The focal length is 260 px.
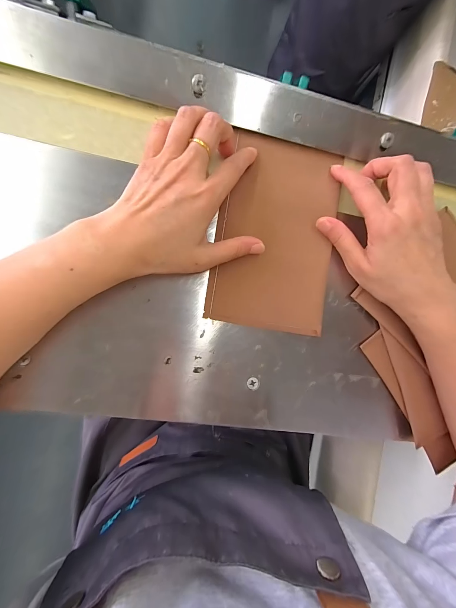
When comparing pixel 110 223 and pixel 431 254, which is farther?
pixel 431 254

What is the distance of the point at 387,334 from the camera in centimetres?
26.5

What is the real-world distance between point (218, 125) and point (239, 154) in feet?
0.109

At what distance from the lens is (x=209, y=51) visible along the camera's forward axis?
3.887ft

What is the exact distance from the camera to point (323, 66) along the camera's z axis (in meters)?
0.554

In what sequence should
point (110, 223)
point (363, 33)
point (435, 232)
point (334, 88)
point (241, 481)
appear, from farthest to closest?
1. point (334, 88)
2. point (363, 33)
3. point (241, 481)
4. point (435, 232)
5. point (110, 223)

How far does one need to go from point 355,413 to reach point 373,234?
174 millimetres

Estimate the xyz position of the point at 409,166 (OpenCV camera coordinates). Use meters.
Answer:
(0.151, -0.115, 0.218)

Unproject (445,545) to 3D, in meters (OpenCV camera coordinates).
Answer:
(0.178, 0.198, 0.216)

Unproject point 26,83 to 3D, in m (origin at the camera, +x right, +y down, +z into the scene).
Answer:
(-0.166, -0.182, 0.217)

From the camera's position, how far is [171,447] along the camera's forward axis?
38.6cm

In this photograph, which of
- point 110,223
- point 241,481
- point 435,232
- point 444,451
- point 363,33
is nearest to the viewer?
point 110,223

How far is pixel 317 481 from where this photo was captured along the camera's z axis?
20.04 inches

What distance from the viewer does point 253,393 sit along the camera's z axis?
24.8 cm

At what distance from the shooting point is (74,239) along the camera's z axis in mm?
179

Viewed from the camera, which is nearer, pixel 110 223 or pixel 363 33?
pixel 110 223

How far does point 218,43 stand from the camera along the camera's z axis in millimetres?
1191

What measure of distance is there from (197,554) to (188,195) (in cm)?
23.6

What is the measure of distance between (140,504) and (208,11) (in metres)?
1.703

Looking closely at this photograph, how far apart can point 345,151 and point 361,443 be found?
1.415 ft

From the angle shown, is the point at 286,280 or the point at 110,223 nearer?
the point at 110,223

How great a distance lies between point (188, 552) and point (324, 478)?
1.418 ft

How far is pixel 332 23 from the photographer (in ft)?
1.594
